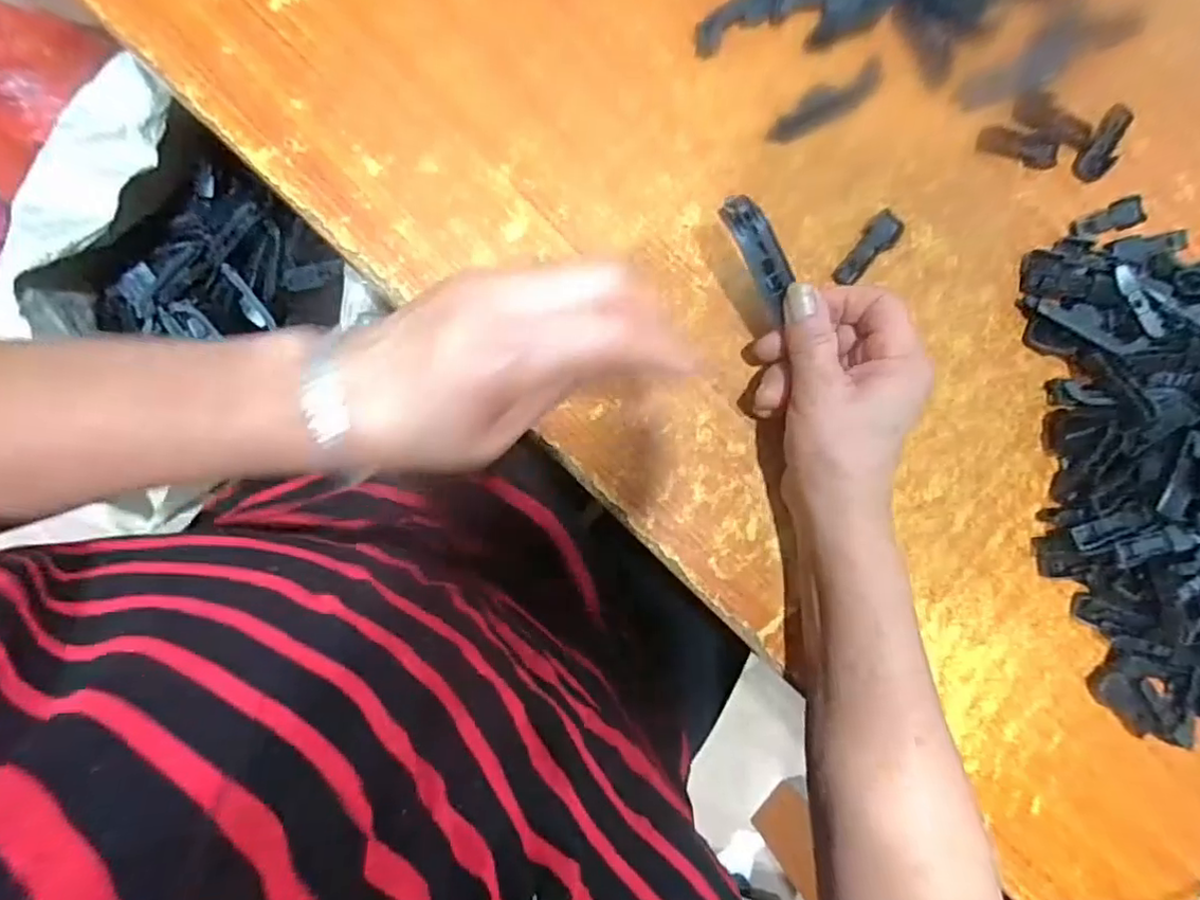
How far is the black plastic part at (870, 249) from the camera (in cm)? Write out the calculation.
Edges: (897, 216), (835, 283)
Physical size ≈ 5.2 cm
Size in the image = √((897 - 835)² + (283 - 216)²) = 91 px
Focal length ≈ 640 px
Depth = focal length · physical size / size in the image = 640 · 5.2 / 91 = 36.6 cm
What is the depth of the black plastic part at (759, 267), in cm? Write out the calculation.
Edges: (723, 201), (783, 322)
Physical size ≈ 6.8 cm
Size in the image = √((783 - 723)² + (322 - 201)²) = 135 px
Depth = focal length · physical size / size in the image = 640 · 6.8 / 135 = 32.2 cm
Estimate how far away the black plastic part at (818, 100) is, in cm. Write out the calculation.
Edges: (767, 132), (883, 74)
Physical size ≈ 7.5 cm
Size in the image = √((883 - 767)² + (132 - 74)²) = 130 px
Depth = focal length · physical size / size in the image = 640 · 7.5 / 130 = 36.9 cm
